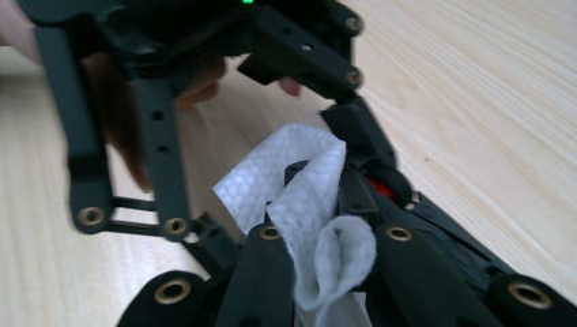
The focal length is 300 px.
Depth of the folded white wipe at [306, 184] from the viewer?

Around 7.7 cm.

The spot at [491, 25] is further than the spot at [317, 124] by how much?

6.4 cm more distance.

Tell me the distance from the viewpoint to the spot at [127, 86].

The camera is 9.5 cm from the spot at [127, 86].

